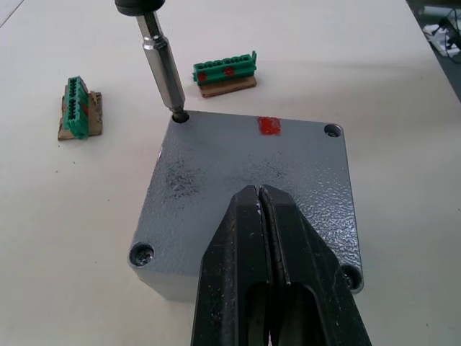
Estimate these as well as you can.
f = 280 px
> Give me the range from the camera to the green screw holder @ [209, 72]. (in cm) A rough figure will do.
~19 cm
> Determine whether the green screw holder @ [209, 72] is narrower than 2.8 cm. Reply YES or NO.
YES
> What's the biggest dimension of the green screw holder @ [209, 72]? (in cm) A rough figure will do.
~4 cm
